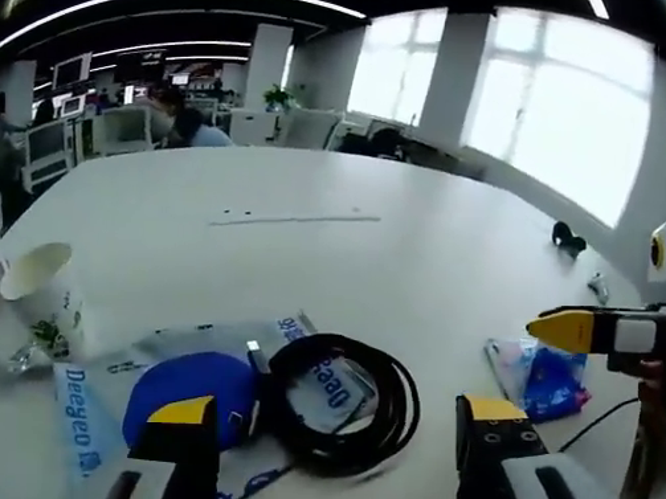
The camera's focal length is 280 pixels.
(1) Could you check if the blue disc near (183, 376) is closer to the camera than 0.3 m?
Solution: yes
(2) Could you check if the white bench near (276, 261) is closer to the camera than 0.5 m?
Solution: yes
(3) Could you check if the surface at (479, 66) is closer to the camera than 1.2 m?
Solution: no
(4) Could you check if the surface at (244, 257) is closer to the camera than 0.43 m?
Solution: yes
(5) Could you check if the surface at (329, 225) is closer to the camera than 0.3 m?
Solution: no
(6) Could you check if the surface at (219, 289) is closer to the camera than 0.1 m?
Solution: no
